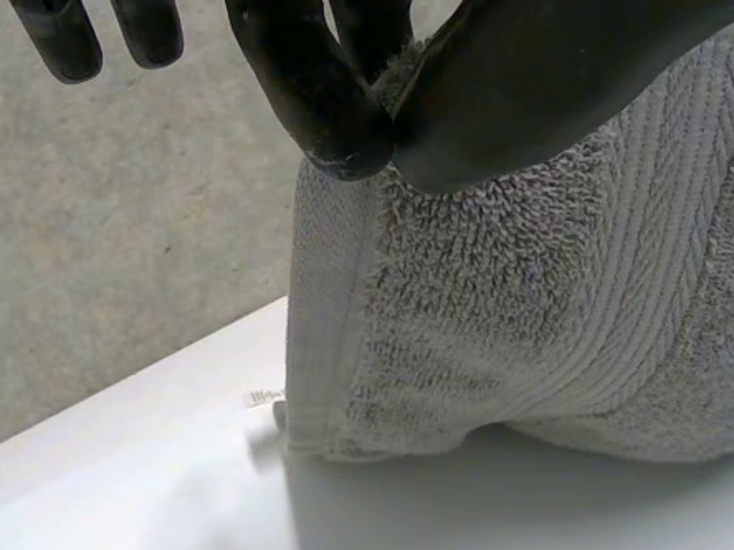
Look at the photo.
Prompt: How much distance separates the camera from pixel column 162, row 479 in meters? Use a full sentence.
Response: Along the camera's viewing axis, pixel column 162, row 479 is 0.436 meters out.

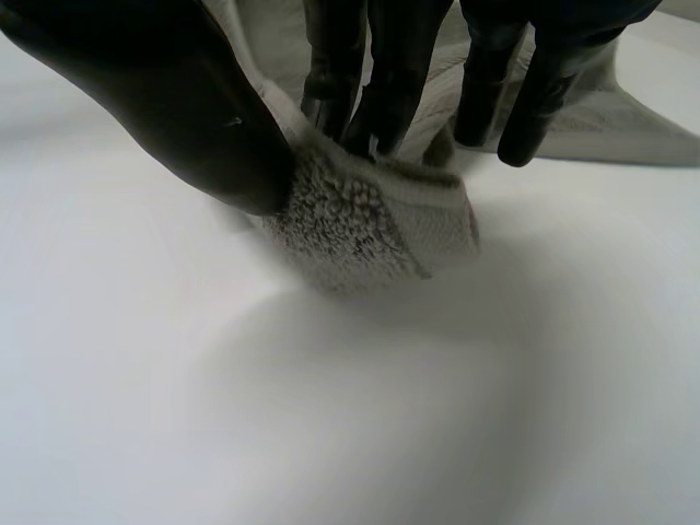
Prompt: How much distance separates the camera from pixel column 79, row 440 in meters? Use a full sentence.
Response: Along the camera's viewing axis, pixel column 79, row 440 is 0.214 meters out.

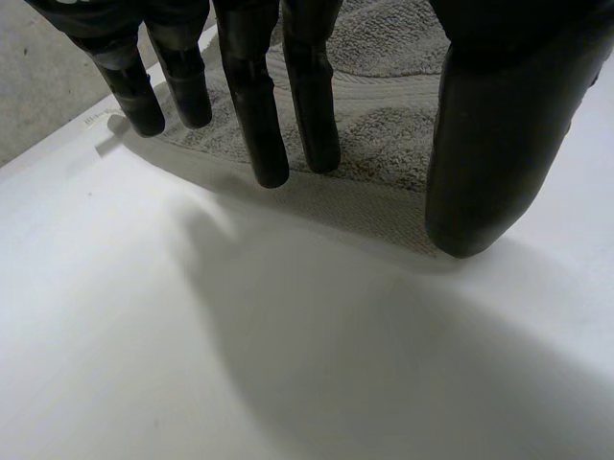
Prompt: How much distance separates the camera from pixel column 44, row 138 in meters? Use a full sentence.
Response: Along the camera's viewing axis, pixel column 44, row 138 is 0.565 meters out.

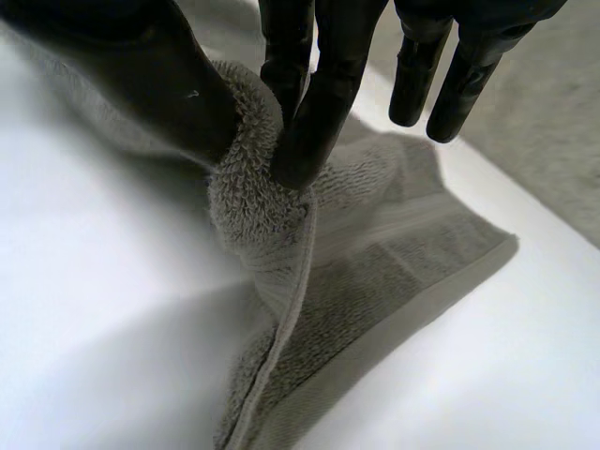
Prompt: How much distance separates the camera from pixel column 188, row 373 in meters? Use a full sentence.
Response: Along the camera's viewing axis, pixel column 188, row 373 is 0.231 meters out.

